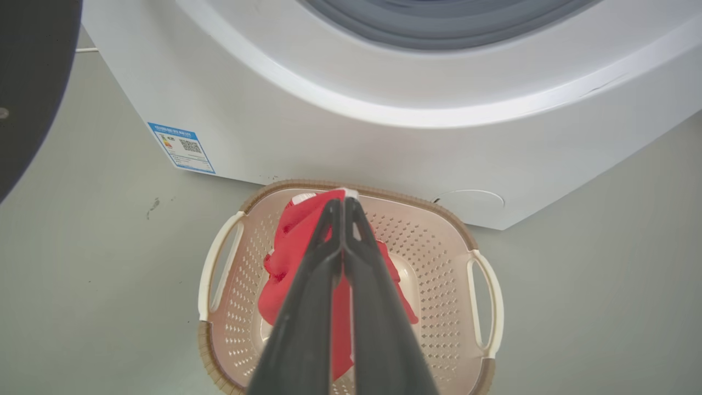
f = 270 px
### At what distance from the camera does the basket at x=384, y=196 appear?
14.2 in.

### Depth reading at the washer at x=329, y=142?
13.8 in.

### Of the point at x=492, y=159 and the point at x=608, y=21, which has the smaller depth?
The point at x=608, y=21.

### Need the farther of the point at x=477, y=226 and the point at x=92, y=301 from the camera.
The point at x=477, y=226.

